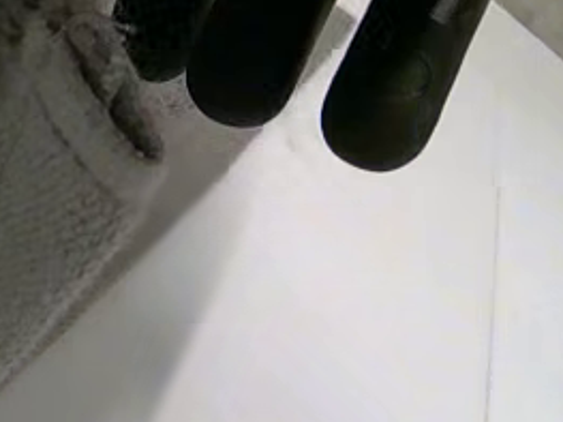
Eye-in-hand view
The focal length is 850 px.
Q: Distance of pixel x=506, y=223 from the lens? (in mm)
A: Estimated at 387mm.
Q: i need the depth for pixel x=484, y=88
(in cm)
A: The depth is 49cm.
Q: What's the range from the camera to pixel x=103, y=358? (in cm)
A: The depth is 19cm.
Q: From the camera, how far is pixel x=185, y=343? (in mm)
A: Around 213mm.
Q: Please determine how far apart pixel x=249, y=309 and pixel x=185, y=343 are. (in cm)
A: Somewhere around 3cm.
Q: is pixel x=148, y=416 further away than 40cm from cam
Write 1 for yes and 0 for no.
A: 0
